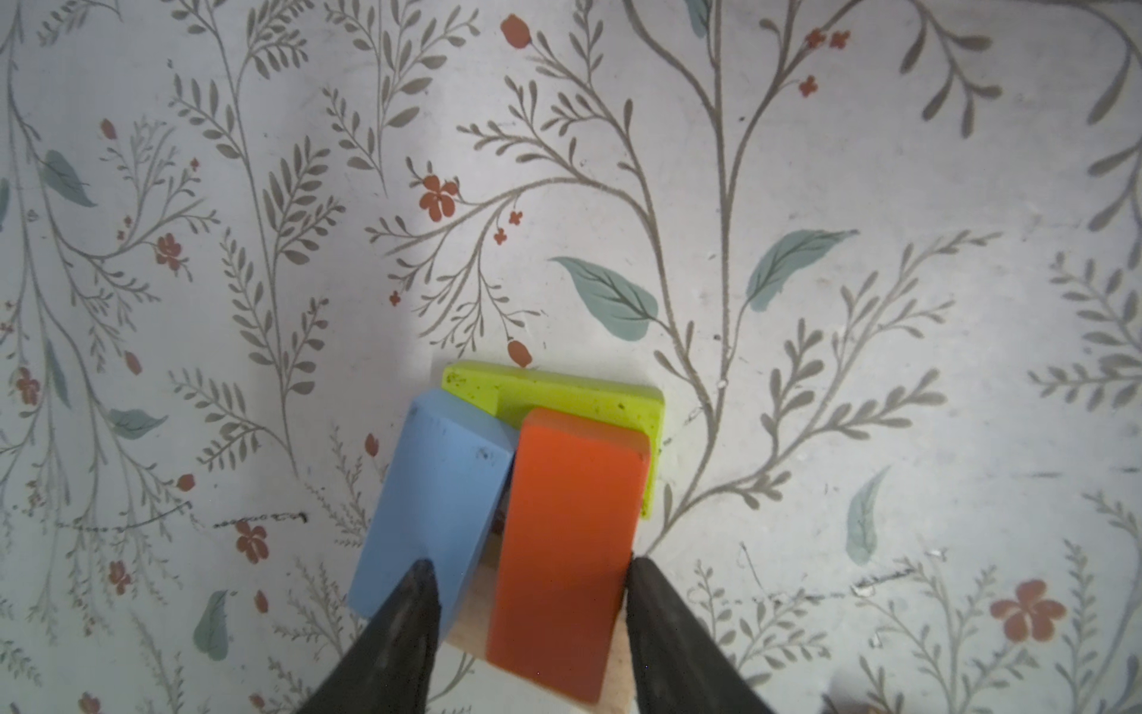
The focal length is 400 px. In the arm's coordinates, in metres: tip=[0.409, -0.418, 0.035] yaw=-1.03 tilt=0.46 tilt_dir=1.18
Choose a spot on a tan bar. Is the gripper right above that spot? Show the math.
Tan bar: pixel (473, 631)
Going straight down, the gripper lands at: (535, 584)
Error right in the picture ~ -0.023 m
Error up in the picture ~ -0.027 m
Picture right, in the arm's axes = (cos(yaw), sin(yaw)) = (cos(-1.03), sin(-1.03)) = (0.515, -0.857)
Picture up, in the arm's axes = (-sin(yaw), cos(yaw)) = (0.857, 0.515)
Move = error right * picture right + error up * picture up = -0.023 * (0.515, -0.857) + (-0.027) * (0.857, 0.515) = (-0.035, 0.006) m
Target = tip + move = (0.409, -0.418) + (-0.035, 0.006) = (0.374, -0.412) m
Length of the move = sqrt((-0.035)**2 + 0.006**2) = 0.036 m
Lined up (within 0.02 m)? 0.036 >= 0.02, so no
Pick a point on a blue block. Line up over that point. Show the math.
Blue block: pixel (438, 494)
Going straight down, the gripper lands at: (535, 584)
Error right in the picture ~ -0.025 m
Error up in the picture ~ 0.019 m
Picture right, in the arm's axes = (cos(yaw), sin(yaw)) = (cos(-1.03), sin(-1.03)) = (0.515, -0.857)
Picture up, in the arm's axes = (-sin(yaw), cos(yaw)) = (0.857, 0.515)
Move = error right * picture right + error up * picture up = -0.025 * (0.515, -0.857) + 0.019 * (0.857, 0.515) = (0.003, 0.031) m
Target = tip + move = (0.409, -0.418) + (0.003, 0.031) = (0.412, -0.387) m
Length of the move = sqrt(0.003**2 + 0.031**2) = 0.031 m
Lined up before the move (within 0.02 m)? 0.031 >= 0.02, so no
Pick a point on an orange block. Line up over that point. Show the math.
Orange block: pixel (568, 544)
Going straight down, the gripper lands at: (535, 584)
Error right in the picture ~ 0.008 m
Error up in the picture ~ 0.011 m
Picture right, in the arm's axes = (cos(yaw), sin(yaw)) = (cos(-1.03), sin(-1.03)) = (0.515, -0.857)
Picture up, in the arm's axes = (-sin(yaw), cos(yaw)) = (0.857, 0.515)
Move = error right * picture right + error up * picture up = 0.008 * (0.515, -0.857) + 0.011 * (0.857, 0.515) = (0.014, -0.001) m
Target = tip + move = (0.409, -0.418) + (0.014, -0.001) = (0.423, -0.419) m
Length of the move = sqrt(0.014**2 + (-0.001)**2) = 0.014 m
Lined up before the move (within 0.02 m)? 0.014 < 0.02, so yes
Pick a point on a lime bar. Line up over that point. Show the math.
Lime bar: pixel (587, 395)
Going straight down, the gripper lands at: (535, 584)
Error right in the picture ~ 0.009 m
Error up in the picture ~ 0.040 m
Picture right, in the arm's axes = (cos(yaw), sin(yaw)) = (cos(-1.03), sin(-1.03)) = (0.515, -0.857)
Picture up, in the arm's axes = (-sin(yaw), cos(yaw)) = (0.857, 0.515)
Move = error right * picture right + error up * picture up = 0.009 * (0.515, -0.857) + 0.040 * (0.857, 0.515) = (0.039, 0.013) m
Target = tip + move = (0.409, -0.418) + (0.039, 0.013) = (0.448, -0.405) m
Length of the move = sqrt(0.039**2 + 0.013**2) = 0.041 m
Lined up before the move (within 0.02 m)? 0.041 >= 0.02, so no
